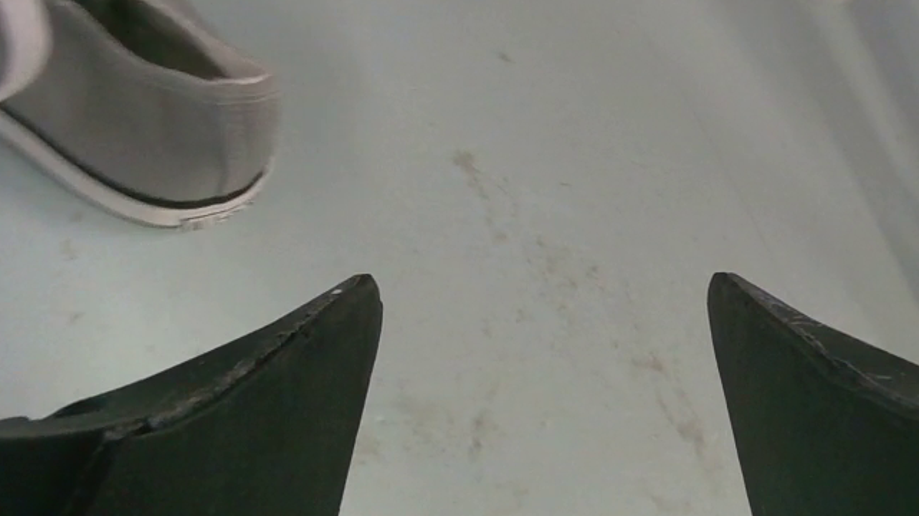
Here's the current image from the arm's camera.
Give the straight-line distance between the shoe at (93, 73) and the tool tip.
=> My estimate: 15.6 cm.
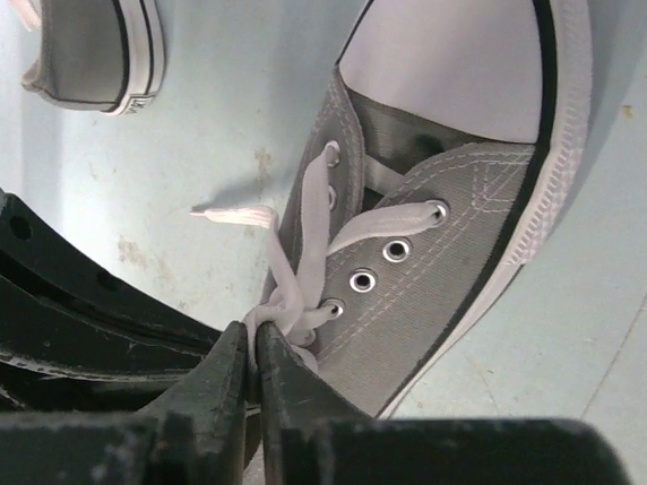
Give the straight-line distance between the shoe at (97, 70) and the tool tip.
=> My estimate: 18.9 cm.
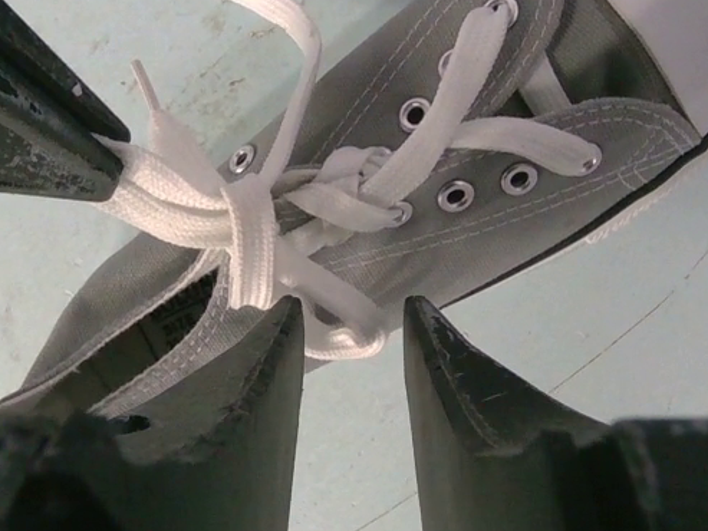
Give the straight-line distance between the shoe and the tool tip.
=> My estimate: 9.1 cm.
